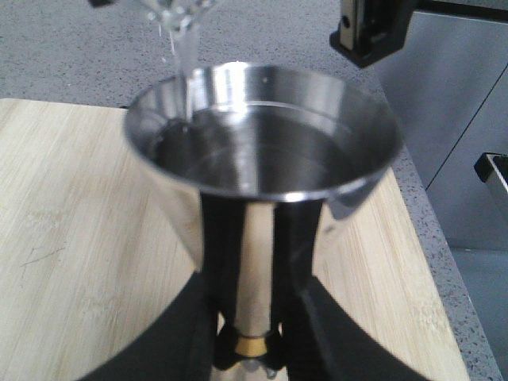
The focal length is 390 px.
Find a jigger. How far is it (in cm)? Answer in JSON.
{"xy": [282, 150], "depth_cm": 10.7}
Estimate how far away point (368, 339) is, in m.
0.075
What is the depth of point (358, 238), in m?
0.227
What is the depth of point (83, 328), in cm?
17.3
